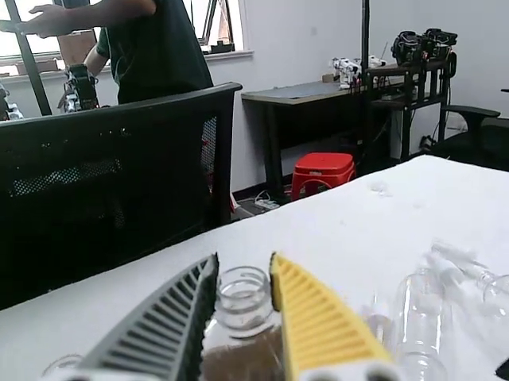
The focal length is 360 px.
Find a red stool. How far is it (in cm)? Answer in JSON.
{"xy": [329, 170], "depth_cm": 171.8}
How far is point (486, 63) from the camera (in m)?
2.207
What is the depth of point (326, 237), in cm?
46.1
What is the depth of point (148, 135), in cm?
52.6
